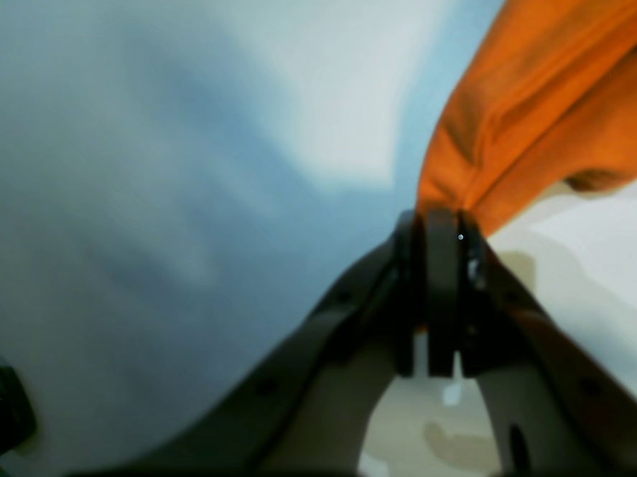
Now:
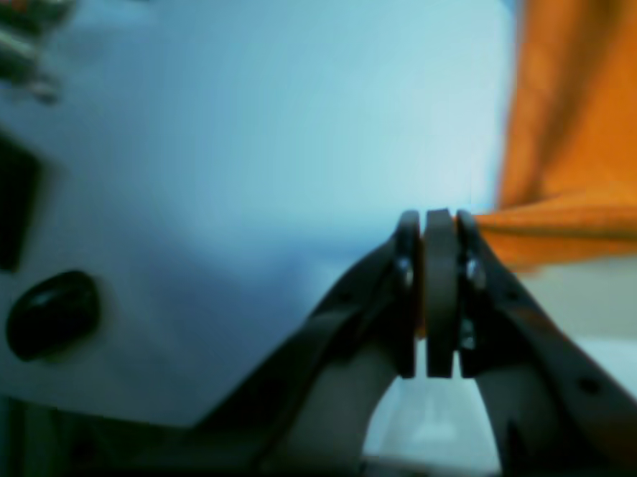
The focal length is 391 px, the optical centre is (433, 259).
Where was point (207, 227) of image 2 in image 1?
[125, 323]
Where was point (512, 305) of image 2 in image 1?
on the gripper
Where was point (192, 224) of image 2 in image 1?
[107, 317]
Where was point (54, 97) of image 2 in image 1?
out of view
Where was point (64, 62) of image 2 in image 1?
out of view
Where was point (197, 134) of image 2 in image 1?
[76, 190]
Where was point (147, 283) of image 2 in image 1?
[81, 386]
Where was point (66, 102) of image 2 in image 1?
out of view
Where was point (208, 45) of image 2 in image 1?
[47, 42]
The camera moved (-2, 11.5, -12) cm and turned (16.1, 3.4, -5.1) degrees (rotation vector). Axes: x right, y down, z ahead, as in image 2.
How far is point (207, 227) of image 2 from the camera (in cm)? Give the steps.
Same point in image 1: (125, 323)
Lens distortion: small
Without the rotation = (125, 323) rotated by (-16.1, -3.4, 5.1) degrees = (46, 417)
Parallax in y = 417 − 227 = 190 px
Pixels from centre = 417 − 259 = 158 px
Depth = (focal length × move down − pixels from centre × move ahead) ÷ parallax = (391 × 11.5 − 158 × (-12)) ÷ 190 = (4496.5 − (-1896)) ÷ 190 = 6392.5 ÷ 190 = 33.6 cm
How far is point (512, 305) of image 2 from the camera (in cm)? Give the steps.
Same point in image 1: it moves with the camera, so can't triangulate
Estimated depth ≈ 8.1 cm
